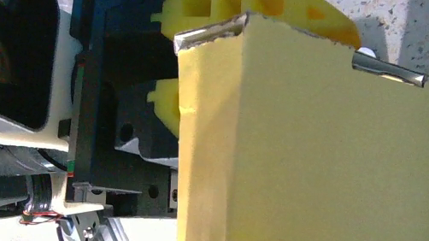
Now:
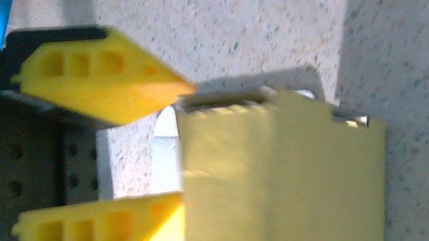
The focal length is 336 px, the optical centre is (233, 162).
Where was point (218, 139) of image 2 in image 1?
moved
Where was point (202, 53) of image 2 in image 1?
hidden
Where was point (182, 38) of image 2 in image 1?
out of view
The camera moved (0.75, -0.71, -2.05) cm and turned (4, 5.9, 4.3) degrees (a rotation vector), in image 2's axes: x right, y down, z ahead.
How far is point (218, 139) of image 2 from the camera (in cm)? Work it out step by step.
Match in image 1: it moved, so can't triangulate
Depth ≈ 9.3 cm
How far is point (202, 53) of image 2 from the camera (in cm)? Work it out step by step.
Match in image 1: hidden, so can't triangulate
Depth ≈ 26.4 cm
